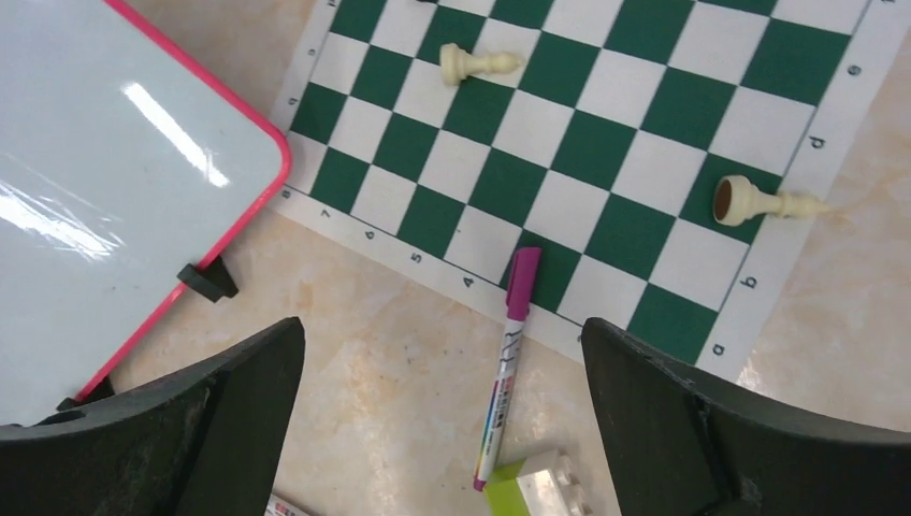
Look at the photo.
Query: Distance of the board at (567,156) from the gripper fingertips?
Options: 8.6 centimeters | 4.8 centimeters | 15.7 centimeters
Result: 15.7 centimeters
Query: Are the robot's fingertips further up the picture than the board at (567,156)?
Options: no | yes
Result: no
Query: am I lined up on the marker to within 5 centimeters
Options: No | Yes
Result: No
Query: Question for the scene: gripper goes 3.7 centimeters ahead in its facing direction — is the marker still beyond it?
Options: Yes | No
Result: Yes
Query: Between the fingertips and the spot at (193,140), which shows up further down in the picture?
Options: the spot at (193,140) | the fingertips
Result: the fingertips
